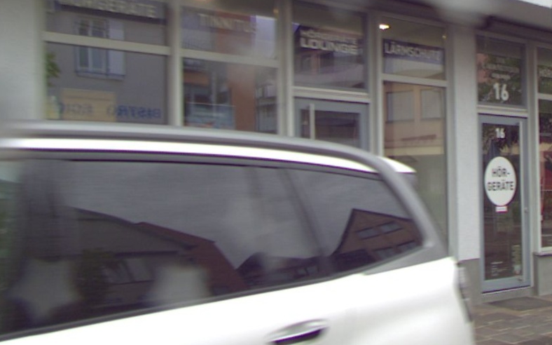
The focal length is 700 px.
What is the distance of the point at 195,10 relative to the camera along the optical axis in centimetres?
636

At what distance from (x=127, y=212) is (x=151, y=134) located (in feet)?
0.96

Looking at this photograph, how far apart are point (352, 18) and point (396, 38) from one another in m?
0.82

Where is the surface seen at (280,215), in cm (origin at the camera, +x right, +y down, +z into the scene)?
(2, 16, 262)

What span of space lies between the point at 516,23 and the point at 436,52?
1.06 m

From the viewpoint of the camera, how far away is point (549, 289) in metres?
8.82

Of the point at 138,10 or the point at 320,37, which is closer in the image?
the point at 138,10

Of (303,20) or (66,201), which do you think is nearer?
(66,201)

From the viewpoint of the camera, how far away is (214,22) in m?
6.41

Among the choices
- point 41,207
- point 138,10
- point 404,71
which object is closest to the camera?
point 41,207

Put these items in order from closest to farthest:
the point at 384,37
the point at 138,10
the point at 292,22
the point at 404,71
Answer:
the point at 138,10
the point at 292,22
the point at 404,71
the point at 384,37

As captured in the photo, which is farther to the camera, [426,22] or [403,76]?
[426,22]

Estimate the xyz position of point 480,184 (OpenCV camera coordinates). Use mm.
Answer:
(2509, 132, 8297)

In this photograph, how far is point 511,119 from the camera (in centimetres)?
867

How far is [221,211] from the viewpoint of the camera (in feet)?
7.95

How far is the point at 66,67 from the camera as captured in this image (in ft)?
32.7

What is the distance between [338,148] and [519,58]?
6727 mm

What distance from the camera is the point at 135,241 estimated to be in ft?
12.1

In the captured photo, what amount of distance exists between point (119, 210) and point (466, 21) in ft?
20.9

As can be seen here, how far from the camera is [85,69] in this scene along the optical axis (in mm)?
10079

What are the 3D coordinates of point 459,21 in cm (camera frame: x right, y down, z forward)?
(208, -164, 770)

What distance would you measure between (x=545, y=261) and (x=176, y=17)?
5.69 meters

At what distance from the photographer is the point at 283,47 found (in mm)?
6815
